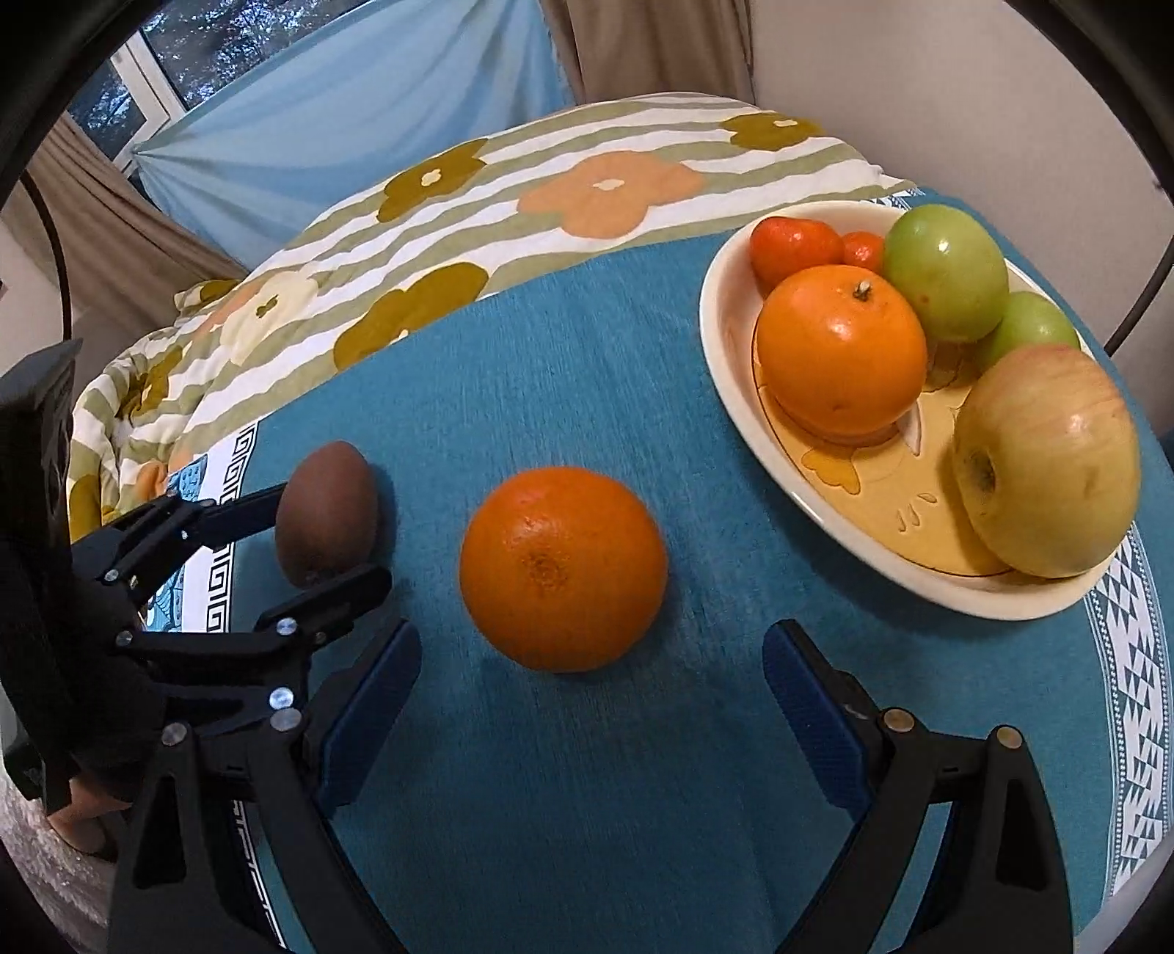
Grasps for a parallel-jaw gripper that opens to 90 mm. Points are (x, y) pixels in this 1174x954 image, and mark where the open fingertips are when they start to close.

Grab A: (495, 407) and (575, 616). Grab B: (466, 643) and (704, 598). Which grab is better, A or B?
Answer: B

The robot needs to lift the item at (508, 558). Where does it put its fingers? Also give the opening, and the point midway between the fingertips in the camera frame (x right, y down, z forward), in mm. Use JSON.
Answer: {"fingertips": [[485, 674], [665, 490]], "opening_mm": 79, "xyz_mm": [-4, 24, 133]}

